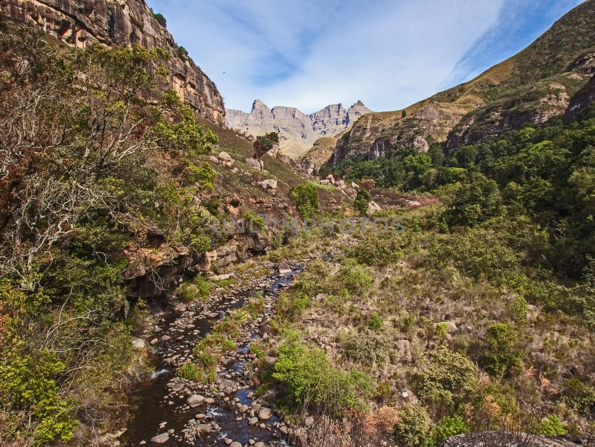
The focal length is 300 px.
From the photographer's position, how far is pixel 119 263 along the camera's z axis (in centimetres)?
1289

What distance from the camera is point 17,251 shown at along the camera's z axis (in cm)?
892

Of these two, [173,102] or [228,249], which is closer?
[173,102]

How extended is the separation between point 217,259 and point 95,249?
41.8 feet

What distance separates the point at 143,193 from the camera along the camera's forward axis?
516 inches

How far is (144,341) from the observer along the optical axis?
14327 mm

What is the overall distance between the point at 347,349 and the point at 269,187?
115 feet

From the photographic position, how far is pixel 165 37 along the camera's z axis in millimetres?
73677

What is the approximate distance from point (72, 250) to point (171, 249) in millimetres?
5799

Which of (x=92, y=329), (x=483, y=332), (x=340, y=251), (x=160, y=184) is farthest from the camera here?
(x=340, y=251)

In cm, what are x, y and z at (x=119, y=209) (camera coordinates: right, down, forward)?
(-757, -58, 1292)

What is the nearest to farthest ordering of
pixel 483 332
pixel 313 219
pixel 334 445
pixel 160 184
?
1. pixel 334 445
2. pixel 483 332
3. pixel 160 184
4. pixel 313 219

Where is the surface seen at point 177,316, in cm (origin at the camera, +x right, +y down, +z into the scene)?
(-700, 545, 1754)

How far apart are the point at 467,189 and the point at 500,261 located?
47.9ft

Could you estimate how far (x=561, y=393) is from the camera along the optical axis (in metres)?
9.40

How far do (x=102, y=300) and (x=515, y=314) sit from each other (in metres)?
17.7

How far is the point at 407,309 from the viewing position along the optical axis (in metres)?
15.5

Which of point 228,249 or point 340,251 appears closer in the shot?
point 228,249

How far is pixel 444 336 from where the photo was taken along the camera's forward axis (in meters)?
12.7

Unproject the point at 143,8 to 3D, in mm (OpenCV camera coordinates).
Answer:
(-34084, -47670, 67114)

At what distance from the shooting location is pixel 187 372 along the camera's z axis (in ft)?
39.4

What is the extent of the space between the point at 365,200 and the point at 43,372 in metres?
52.8

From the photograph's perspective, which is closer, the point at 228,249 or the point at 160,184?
the point at 160,184
